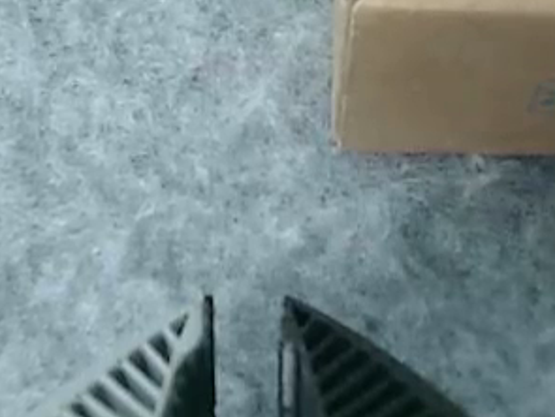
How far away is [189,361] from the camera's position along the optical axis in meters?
0.115

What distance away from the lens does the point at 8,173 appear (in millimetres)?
172

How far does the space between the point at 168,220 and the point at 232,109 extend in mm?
26

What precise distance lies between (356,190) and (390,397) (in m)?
0.065

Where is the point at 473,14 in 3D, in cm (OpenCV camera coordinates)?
(3.0, -3.0, 12.7)

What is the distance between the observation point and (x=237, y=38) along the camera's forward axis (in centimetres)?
17.7

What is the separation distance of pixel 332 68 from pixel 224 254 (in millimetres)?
45

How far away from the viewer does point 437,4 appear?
127 millimetres

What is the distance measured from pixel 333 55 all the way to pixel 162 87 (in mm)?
36

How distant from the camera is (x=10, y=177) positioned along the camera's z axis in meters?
0.172

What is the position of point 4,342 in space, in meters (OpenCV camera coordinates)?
(-0.052, 0.026, 0.165)

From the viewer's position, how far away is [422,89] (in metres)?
0.149

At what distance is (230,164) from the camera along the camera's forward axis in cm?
17.0

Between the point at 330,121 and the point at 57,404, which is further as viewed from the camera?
the point at 330,121

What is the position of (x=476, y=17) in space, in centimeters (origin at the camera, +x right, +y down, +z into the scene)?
(3.1, -2.9, 12.8)

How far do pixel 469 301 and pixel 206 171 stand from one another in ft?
0.188

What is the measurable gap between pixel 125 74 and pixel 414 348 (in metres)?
0.081

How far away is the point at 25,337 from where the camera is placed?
0.163 m

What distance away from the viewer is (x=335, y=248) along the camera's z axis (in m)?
0.165

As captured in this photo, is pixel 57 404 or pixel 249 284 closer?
pixel 57 404

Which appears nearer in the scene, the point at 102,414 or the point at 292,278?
the point at 102,414
